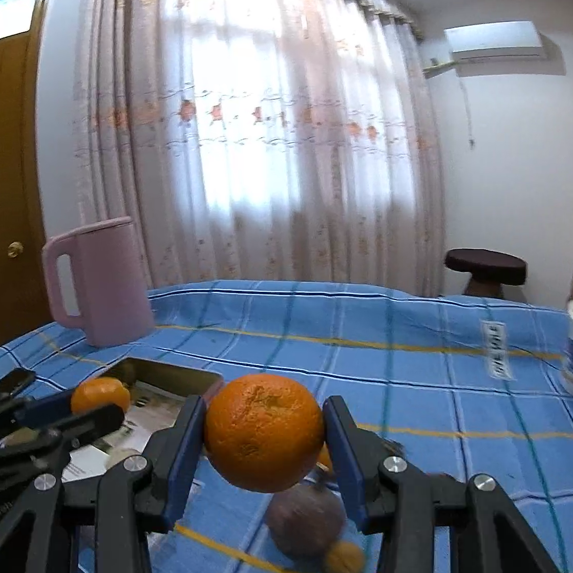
* **the larger dimpled orange grip opening:** 4.3 centimetres
